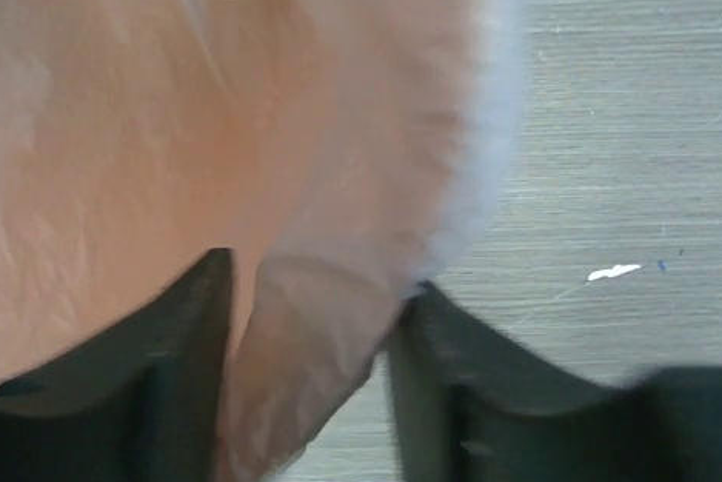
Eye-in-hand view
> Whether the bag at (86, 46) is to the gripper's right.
No.
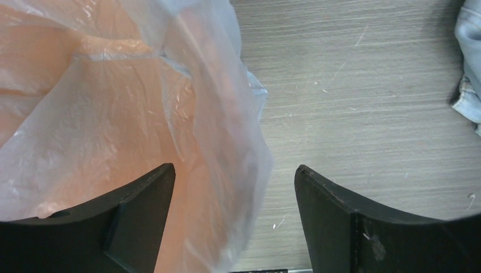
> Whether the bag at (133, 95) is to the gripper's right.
No.
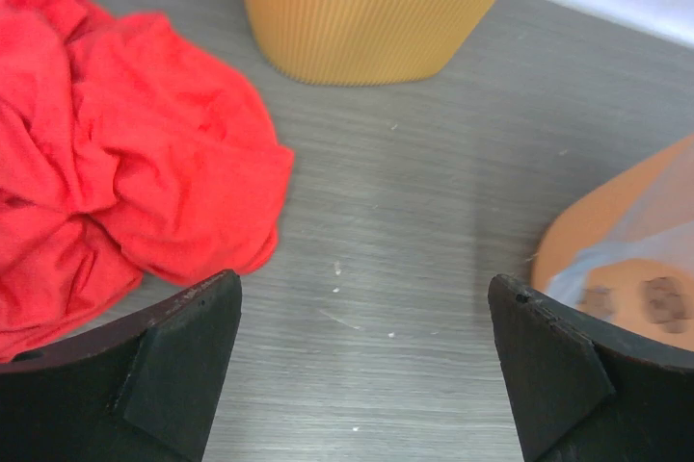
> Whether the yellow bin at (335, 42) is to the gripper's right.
No.
